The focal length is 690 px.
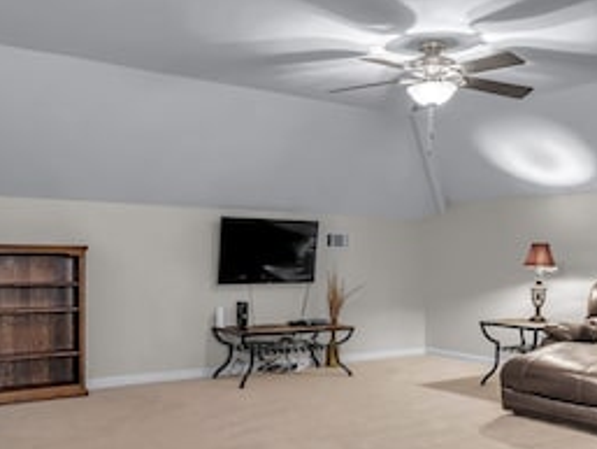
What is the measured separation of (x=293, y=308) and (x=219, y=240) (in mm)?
1155

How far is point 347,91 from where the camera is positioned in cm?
554

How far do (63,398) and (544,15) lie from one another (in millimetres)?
4533

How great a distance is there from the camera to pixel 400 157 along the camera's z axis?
7.08 metres

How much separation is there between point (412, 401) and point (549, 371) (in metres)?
1.21

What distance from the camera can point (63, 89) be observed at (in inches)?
194

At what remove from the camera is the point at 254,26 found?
13.3 feet

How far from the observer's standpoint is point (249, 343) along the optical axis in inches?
254

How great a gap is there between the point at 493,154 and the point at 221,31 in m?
3.49

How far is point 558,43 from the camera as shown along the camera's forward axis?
430 cm

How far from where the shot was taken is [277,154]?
635 centimetres

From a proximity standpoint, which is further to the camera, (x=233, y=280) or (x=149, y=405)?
(x=233, y=280)

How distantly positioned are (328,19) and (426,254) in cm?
472

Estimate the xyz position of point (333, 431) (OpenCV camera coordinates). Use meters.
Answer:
(0.24, 1.40, 4.68)

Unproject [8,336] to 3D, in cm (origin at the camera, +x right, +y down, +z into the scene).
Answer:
(-237, 91, 569)

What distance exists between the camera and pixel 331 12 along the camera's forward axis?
3.82m

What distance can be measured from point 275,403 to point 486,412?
1645mm

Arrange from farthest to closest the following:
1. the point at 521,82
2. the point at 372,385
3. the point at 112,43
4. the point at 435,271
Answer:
the point at 435,271 → the point at 372,385 → the point at 521,82 → the point at 112,43

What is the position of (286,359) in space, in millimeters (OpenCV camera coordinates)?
(-112, 1377, 7050)

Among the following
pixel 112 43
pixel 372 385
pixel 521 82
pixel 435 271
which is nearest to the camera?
pixel 112 43

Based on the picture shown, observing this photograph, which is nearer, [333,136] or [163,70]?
[163,70]

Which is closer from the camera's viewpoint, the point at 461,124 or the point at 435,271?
the point at 461,124

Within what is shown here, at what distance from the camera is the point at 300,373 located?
22.4 feet
